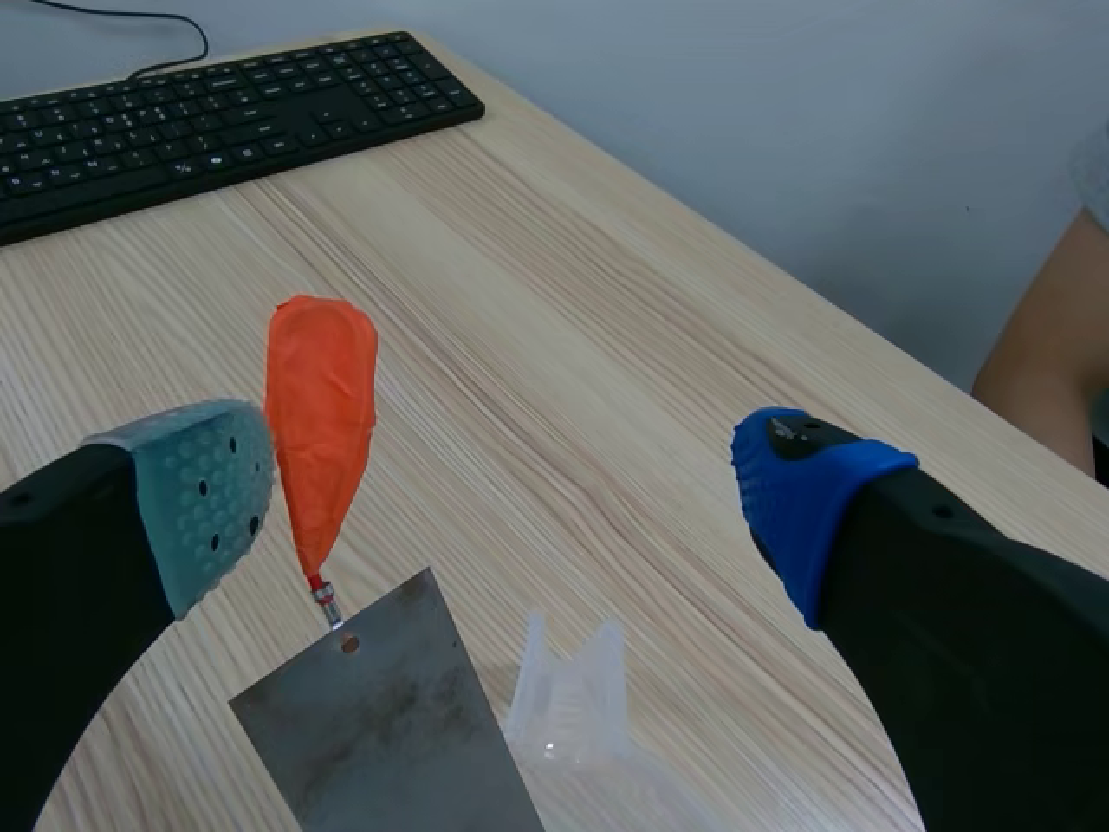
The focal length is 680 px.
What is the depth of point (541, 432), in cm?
32.2
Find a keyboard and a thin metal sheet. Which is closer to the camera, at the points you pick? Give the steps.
Keyboard: at (207, 115), depth ≈ 42.8 cm
Thin metal sheet: at (380, 727), depth ≈ 13.4 cm
Compare the depths: 13.4 < 42.8
Closer to the camera: thin metal sheet
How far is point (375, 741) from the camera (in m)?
0.134
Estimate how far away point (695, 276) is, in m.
0.414
